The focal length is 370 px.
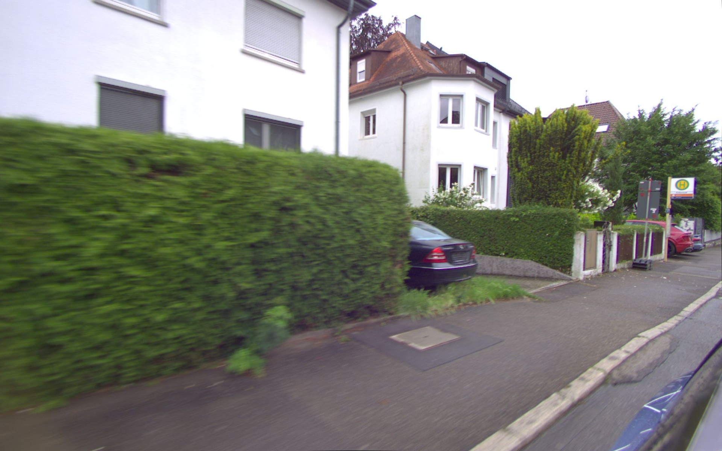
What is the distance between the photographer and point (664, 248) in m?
15.9

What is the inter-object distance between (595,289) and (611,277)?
2267 millimetres

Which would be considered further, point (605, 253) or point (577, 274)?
point (605, 253)

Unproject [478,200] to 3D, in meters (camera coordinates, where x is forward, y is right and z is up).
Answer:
(16.53, 5.41, 0.87)

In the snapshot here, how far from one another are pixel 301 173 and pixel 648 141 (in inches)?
1167

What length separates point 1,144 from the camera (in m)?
2.37

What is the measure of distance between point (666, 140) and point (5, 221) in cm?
3420

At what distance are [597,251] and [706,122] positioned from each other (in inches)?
861

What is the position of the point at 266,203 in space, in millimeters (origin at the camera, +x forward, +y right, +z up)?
(3488, -837, 156)

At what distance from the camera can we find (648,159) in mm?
24825

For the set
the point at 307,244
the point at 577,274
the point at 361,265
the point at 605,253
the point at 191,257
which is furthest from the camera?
the point at 605,253

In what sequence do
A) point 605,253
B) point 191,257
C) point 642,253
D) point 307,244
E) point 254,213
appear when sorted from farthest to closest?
point 642,253 → point 605,253 → point 307,244 → point 254,213 → point 191,257

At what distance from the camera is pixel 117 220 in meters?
2.69

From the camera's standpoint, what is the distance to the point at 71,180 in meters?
2.56

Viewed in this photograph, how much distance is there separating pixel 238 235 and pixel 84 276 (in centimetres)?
114

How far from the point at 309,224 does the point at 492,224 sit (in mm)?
8973

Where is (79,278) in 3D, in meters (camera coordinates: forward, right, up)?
(2.59, -1.92, -0.38)

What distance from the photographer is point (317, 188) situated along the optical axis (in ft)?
13.0

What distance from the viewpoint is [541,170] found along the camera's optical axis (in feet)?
35.1

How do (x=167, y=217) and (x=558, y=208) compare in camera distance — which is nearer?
(x=167, y=217)

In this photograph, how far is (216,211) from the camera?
10.5 feet

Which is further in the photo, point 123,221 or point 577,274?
point 577,274

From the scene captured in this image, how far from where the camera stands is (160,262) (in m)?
2.92
